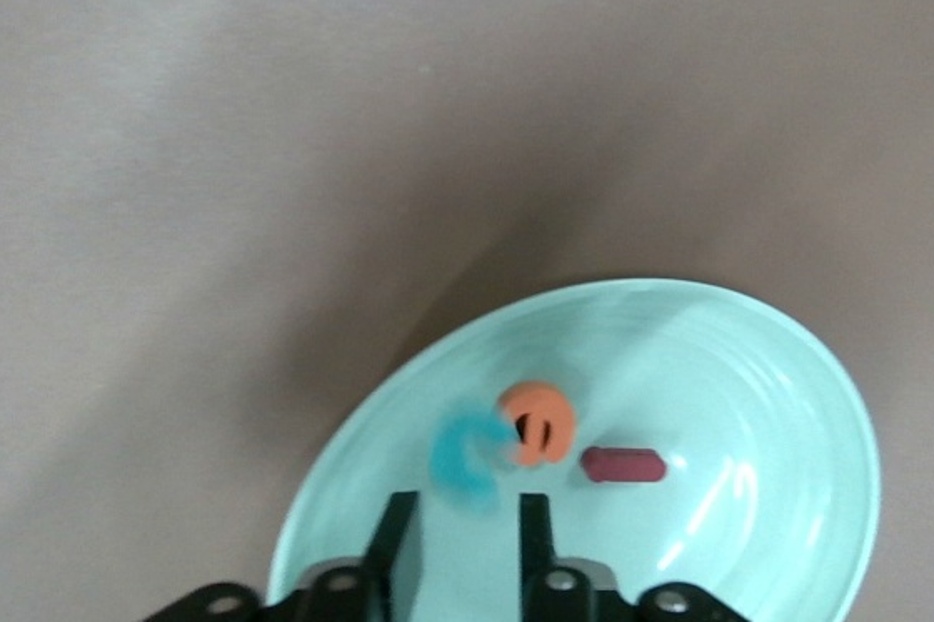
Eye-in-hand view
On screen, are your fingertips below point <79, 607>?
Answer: no
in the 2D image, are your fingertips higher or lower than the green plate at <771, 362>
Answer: lower
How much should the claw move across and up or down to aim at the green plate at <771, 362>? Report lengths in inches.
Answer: right by 3.6 inches, up by 1.4 inches
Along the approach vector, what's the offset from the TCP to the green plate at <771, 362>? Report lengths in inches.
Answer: 1.5 inches
